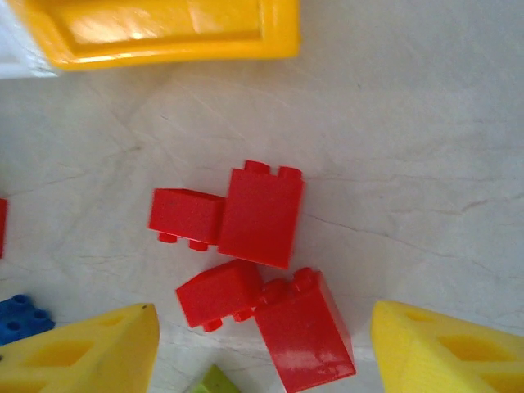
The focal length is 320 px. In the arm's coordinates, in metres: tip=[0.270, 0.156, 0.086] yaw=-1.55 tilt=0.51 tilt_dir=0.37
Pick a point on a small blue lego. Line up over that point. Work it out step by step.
Small blue lego: pixel (22, 321)
Where the gripper would land: (290, 267)
Offset right in the picture ≈ -0.153 m
Offset up in the picture ≈ -0.032 m
Picture right, in the arm's axes = (cos(yaw), sin(yaw)) = (cos(-1.55), sin(-1.55)) = (0.021, -1.000)
Picture up, in the arm's axes = (-sin(yaw), cos(yaw)) = (1.000, 0.021)
Move = offset right × picture right + offset up × picture up = -0.153 × (0.021, -1.000) + (-0.032) × (1.000, 0.021) = (-0.035, 0.152) m
Goal = tip + move = (0.270, 0.156) + (-0.035, 0.152) = (0.235, 0.308) m
Distance to move = √((-0.035)² + 0.152²) = 0.156 m
Already lined up (within 0.02 m)? 0.156 ≥ 0.02, so no
